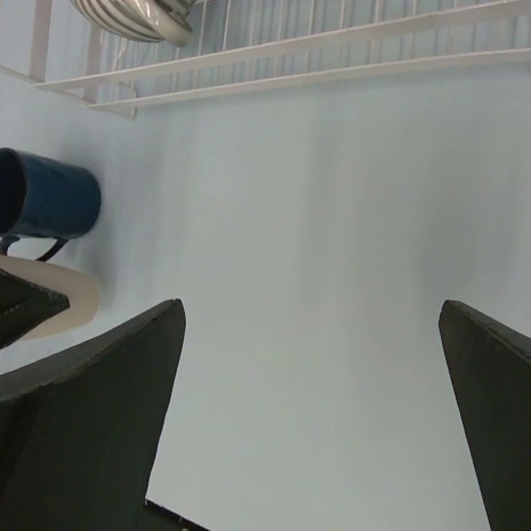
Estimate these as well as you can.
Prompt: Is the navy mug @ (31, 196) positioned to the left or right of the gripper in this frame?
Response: left

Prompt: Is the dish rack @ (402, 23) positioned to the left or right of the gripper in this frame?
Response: right

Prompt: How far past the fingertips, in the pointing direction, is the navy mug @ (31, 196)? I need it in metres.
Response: 0.229

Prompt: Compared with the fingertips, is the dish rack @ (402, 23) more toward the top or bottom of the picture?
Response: top

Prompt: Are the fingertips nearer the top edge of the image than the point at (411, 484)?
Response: yes

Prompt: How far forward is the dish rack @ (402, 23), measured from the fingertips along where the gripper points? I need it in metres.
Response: 0.166

